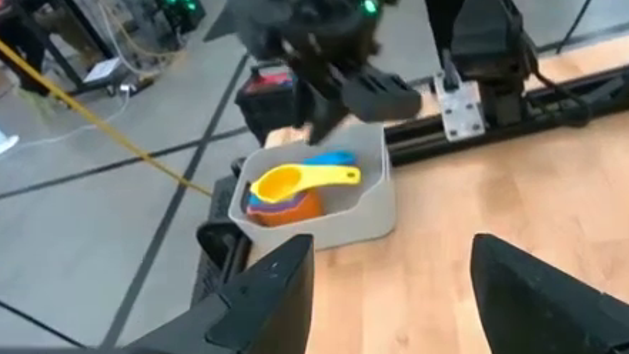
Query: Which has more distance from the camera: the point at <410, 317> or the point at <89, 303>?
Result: The point at <89, 303>.
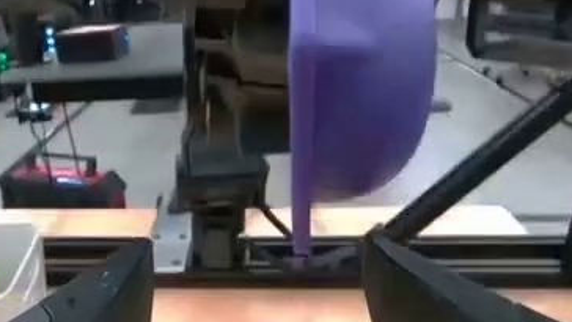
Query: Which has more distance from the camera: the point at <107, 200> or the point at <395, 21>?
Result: The point at <107, 200>.
